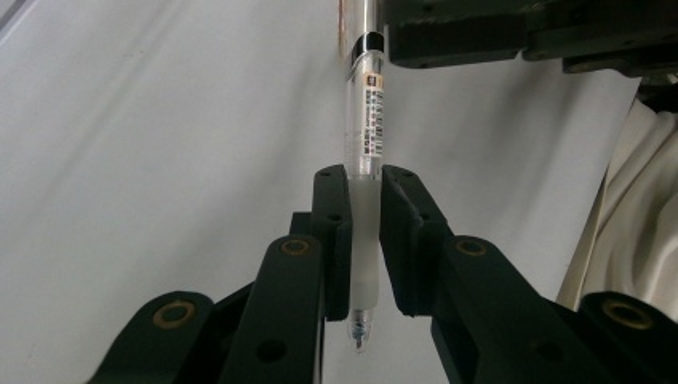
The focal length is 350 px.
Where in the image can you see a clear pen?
(365,120)

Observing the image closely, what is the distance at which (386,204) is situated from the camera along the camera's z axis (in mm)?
95

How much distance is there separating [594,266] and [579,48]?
5.16 inches

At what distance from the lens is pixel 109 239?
127mm

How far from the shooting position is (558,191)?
0.605 ft

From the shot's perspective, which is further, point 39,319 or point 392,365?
point 392,365

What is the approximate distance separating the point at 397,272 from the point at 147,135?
0.107 metres

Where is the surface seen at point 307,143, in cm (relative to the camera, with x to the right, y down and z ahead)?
(-1.3, -2.1, 14.9)

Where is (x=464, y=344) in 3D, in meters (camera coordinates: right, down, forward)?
(0.024, 0.029, 0.066)

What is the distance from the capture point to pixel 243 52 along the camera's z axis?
143 mm

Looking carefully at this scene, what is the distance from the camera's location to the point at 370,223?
0.099 m

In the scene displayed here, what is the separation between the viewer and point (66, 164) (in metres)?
0.124

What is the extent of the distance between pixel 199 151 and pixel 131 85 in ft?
0.113

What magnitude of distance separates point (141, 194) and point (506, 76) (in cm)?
17.8

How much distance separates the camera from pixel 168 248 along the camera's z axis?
0.435 ft

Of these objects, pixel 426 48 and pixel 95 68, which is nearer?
pixel 426 48

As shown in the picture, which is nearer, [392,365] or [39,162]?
[39,162]

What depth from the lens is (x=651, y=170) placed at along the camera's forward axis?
0.201 m
